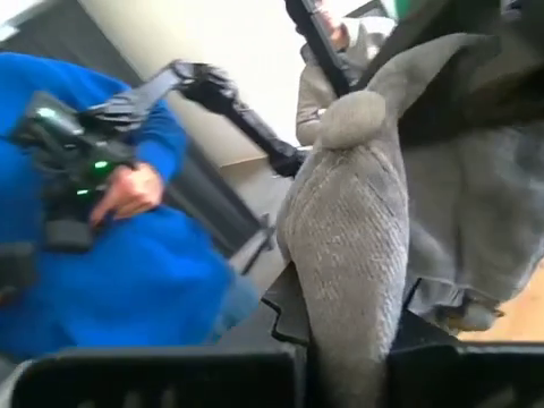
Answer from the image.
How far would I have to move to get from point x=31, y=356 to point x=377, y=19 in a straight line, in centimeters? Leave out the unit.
179.2
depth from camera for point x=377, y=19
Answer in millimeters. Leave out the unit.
1692
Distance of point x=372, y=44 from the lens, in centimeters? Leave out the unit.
164.2
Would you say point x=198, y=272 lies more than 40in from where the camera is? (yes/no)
No
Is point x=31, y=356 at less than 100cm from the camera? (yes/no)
Yes
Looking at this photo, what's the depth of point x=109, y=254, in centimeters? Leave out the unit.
66.3
